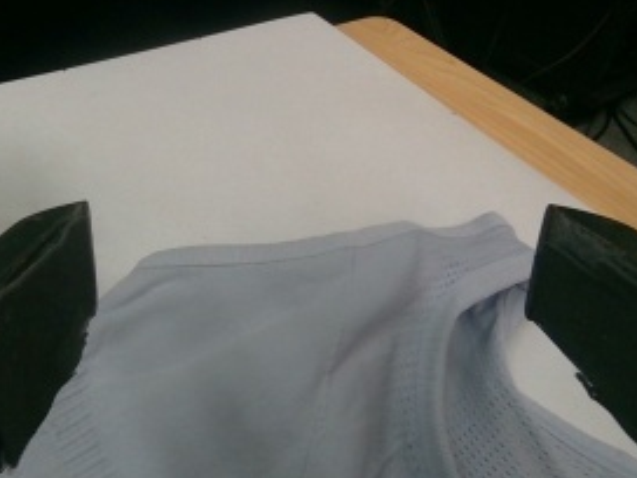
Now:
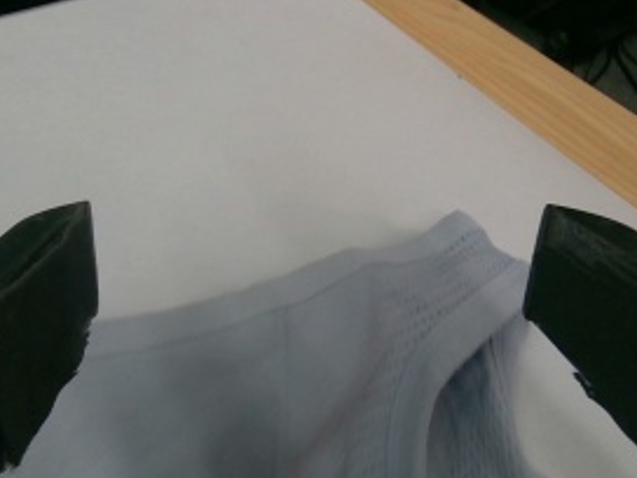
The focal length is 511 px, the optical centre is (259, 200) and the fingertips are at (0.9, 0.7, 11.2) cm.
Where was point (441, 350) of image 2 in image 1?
[466, 291]
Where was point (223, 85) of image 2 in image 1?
[264, 116]
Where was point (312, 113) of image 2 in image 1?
[337, 138]
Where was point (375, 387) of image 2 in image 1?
[412, 309]
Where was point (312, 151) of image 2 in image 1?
[337, 164]
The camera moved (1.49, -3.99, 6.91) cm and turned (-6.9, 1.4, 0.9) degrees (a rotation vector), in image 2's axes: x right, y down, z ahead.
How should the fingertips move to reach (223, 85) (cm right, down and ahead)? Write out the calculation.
Same point in image 1: (264, 116)
Lens distortion: small
Corrected for the turn = (264, 116) rotated by (6.9, -1.4, -0.9) degrees = (250, 51)
Disparity in y = 51 - 85 = -34 px
Pixels from centre = 51 - 200 = -149 px
Depth = (focal length * move down - pixels from centre * move ahead) / disparity = (511 * (-3.99) - (-149) * 6.91) / (-34) = (-2038.89 - (-1029.59)) / (-34) = -1009.3 / (-34) = 29.7 cm
Right of the camera = (x - centre x) * depth / focal length = (223 - 259) * 29.7 / 511 = -2.1 cm
Down from the camera = (y - centre y) * depth / focal length = (85 - 200) * 29.7 / 511 = -6.7 cm
Offset = (right, down, depth) - fingertips = (-2.1, -6.7, 29.7) - (0.9, 0.7, 11.2) = (-3.0, -7.4, 18.5) cm
Is that point where the fingertips would close? no
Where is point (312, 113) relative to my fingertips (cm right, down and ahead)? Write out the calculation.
Same point in image 1: (337, 138)
Lens distortion: small
Corrected for the turn = (337, 138) rotated by (6.9, -1.4, -0.9) degrees = (324, 73)
Disparity in y = 73 - 113 = -40 px
Pixels from centre = 73 - 200 = -127 px
Depth = (focal length * move down - pixels from centre * move ahead) / disparity = (511 * (-3.99) - (-127) * 6.91) / (-40) = (-2038.89 - (-877.57)) / (-40) = -1161.32 / (-40) = 29.0 cm
Right of the camera = (x - centre x) * depth / focal length = (312 - 259) * 29.0 / 511 = 3.0 cm
Down from the camera = (y - centre y) * depth / focal length = (113 - 200) * 29.0 / 511 = -4.9 cm
Offset = (right, down, depth) - fingertips = (3.0, -4.9, 29.0) - (0.9, 0.7, 11.2) = (2.1, -5.6, 17.8) cm
Is that point where the fingertips would close? no
